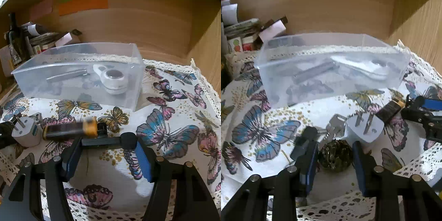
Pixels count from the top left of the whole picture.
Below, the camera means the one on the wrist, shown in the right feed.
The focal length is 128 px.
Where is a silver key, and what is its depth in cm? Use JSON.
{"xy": [333, 127], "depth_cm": 16.1}
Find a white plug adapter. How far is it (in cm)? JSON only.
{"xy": [364, 129], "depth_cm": 12.8}
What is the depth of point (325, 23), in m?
0.354
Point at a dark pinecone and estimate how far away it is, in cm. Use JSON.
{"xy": [335, 155], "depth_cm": 11.1}
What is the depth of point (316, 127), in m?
0.159
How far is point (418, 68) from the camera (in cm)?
36.0
